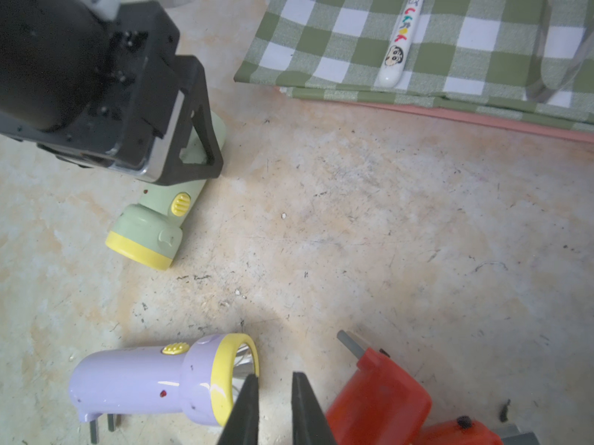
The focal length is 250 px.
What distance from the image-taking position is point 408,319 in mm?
155

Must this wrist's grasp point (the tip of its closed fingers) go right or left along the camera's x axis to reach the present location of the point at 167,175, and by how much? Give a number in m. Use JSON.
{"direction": "left", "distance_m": 0.056}

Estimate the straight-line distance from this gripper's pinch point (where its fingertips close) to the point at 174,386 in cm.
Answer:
8.1

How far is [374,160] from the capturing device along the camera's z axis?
0.619ft

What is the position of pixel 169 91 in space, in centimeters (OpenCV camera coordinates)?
(-5.7, -5.4, 10.9)

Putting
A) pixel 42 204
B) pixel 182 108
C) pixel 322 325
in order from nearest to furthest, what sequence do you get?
pixel 182 108 → pixel 322 325 → pixel 42 204

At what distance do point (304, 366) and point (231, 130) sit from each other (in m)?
0.18

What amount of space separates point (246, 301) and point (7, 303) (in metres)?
0.24

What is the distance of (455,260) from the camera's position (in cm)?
16.1

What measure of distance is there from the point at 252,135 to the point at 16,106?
14.8cm

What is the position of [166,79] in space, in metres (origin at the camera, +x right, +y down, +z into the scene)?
(-0.057, -0.058, 0.107)

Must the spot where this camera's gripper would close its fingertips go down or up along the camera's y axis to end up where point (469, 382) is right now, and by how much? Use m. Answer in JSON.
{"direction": "down", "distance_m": 0.027}

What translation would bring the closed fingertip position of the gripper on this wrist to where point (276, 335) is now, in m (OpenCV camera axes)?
(-0.007, 0.015, 0.072)

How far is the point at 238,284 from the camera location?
0.18 metres

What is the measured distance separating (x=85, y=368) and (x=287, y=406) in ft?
0.44

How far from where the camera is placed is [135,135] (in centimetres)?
9.7

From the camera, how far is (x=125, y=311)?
0.19 meters

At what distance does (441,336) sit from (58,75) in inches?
8.31

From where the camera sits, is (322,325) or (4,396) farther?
(4,396)

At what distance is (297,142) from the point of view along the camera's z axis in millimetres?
204

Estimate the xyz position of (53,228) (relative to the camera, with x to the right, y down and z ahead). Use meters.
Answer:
(-0.236, 0.006, 0.222)

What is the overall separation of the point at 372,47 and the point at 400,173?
9.7 centimetres

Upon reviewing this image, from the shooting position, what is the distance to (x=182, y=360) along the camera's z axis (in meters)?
0.14

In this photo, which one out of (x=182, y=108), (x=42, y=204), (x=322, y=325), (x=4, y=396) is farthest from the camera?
(x=42, y=204)

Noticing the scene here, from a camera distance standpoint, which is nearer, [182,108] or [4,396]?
[182,108]

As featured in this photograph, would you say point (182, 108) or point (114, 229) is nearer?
point (182, 108)

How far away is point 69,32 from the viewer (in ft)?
0.27
